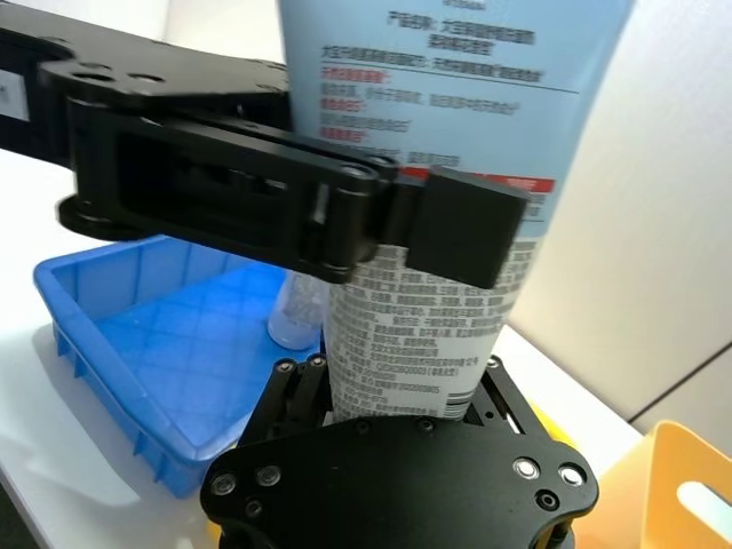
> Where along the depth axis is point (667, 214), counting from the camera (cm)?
41.5
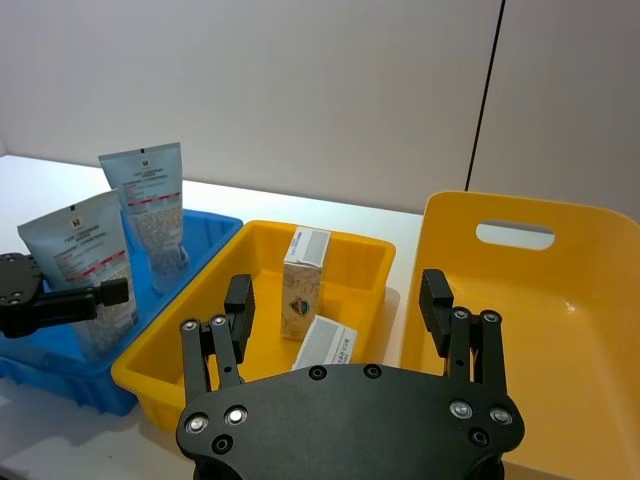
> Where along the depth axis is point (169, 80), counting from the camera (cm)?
59.8
